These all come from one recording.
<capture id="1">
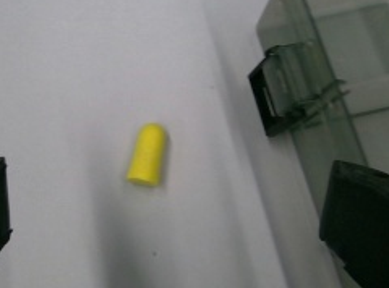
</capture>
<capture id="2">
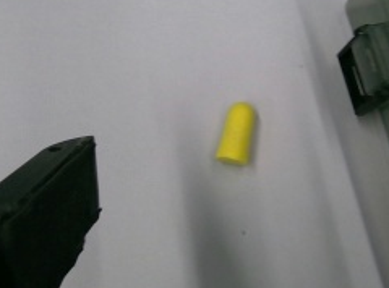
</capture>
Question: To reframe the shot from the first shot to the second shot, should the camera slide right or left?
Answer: left

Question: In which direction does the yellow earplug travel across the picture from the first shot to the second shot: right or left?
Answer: right

